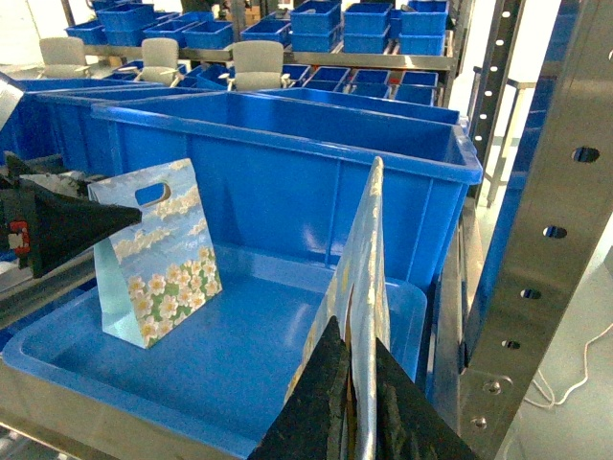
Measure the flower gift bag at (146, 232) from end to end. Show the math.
Real size: about 15.7 cm
Opposite edges: (135, 171), (166, 334)
Apparent size = sqrt((166 - 135)^2 + (334 - 171)^2) = 166 px
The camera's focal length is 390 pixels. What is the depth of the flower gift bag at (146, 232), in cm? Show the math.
Depth = focal length * real size / apparent size = 390 * 15.7 / 166 = 36.9 cm
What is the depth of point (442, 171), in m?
0.387
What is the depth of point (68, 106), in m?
0.801
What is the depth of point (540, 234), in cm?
23.5
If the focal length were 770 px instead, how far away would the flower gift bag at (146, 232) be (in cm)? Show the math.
Depth = focal length * real size / apparent size = 770 * 15.7 / 166 = 72.8 cm
